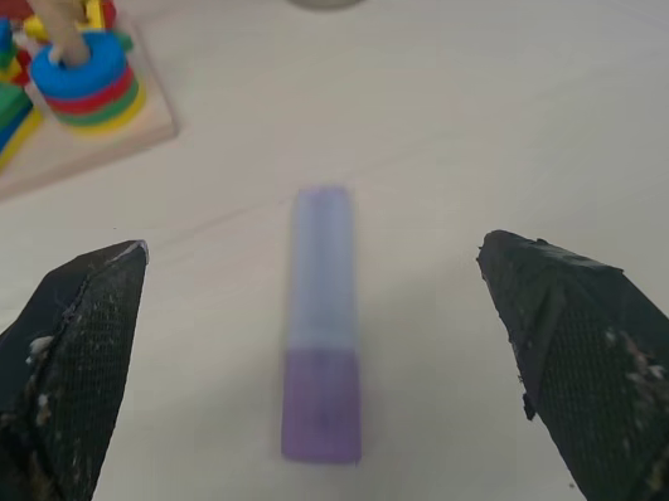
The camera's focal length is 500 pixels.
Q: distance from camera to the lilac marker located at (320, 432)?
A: 18 centimeters
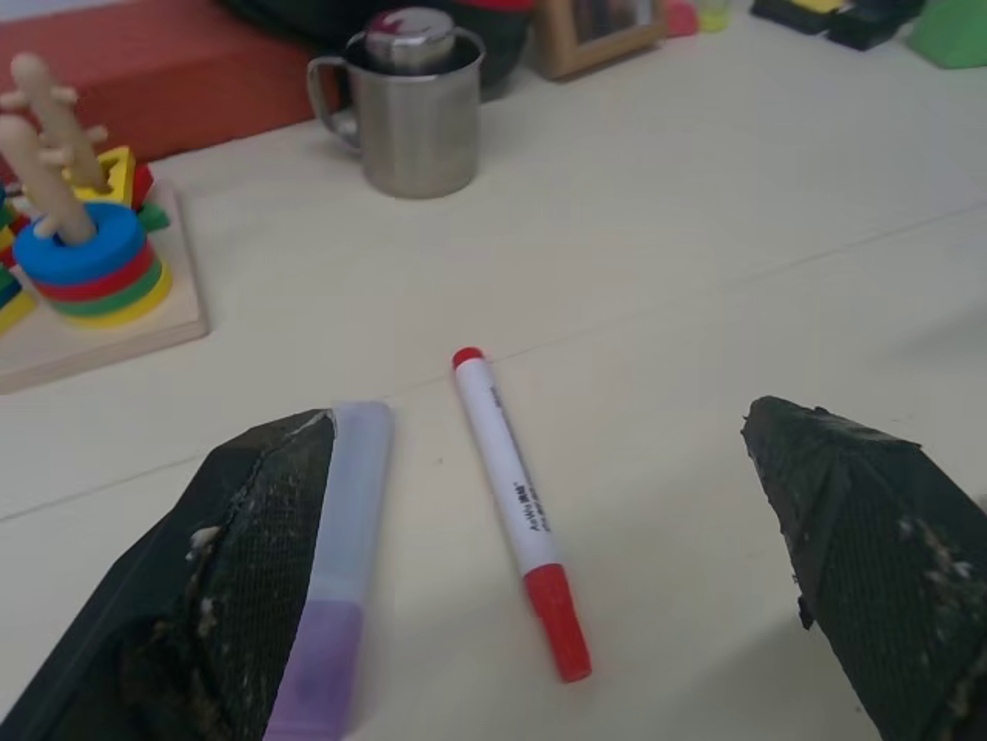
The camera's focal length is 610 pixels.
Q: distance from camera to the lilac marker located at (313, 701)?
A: 17 centimeters
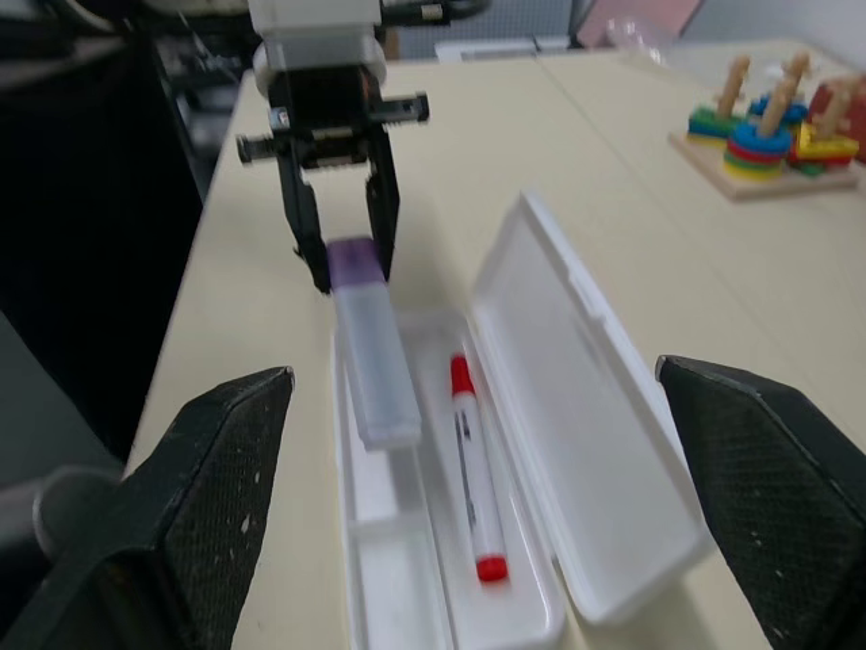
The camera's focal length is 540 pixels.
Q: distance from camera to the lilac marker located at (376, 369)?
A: 22 centimeters
